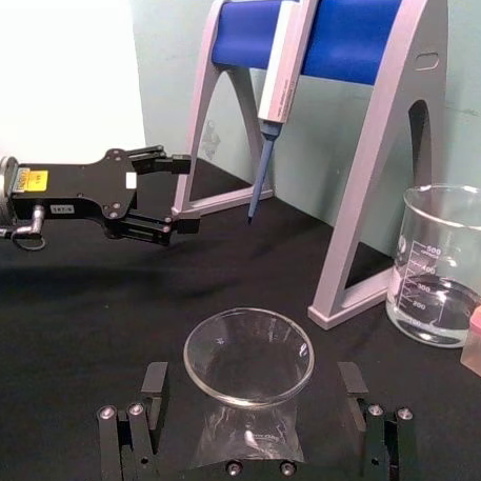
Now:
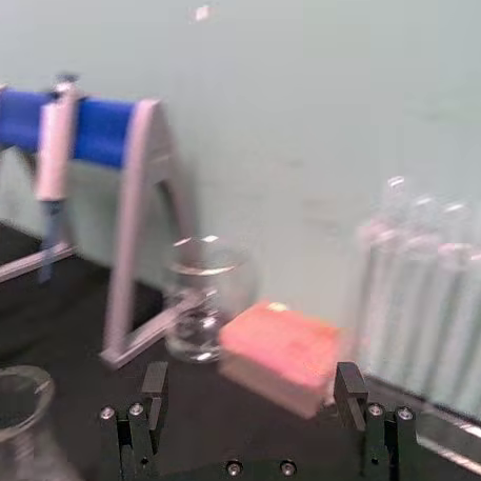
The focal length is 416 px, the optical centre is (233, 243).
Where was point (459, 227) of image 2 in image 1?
out of view
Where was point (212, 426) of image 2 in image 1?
[455, 435]
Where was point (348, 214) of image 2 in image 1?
out of view
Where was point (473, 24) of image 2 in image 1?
out of view
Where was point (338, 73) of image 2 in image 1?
out of view
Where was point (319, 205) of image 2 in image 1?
out of view
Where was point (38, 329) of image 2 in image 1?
[236, 269]
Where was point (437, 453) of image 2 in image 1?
out of view
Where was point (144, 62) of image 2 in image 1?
out of view
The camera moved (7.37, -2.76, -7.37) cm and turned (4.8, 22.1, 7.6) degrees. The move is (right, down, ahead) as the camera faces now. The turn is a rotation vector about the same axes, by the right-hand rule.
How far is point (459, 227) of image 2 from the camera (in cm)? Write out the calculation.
Same point in image 1: out of view, so can't triangulate
Depth by eye ~ 35.4 cm
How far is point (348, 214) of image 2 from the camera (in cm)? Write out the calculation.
Same point in image 1: out of view, so can't triangulate
Depth by eye ~ 41.4 cm
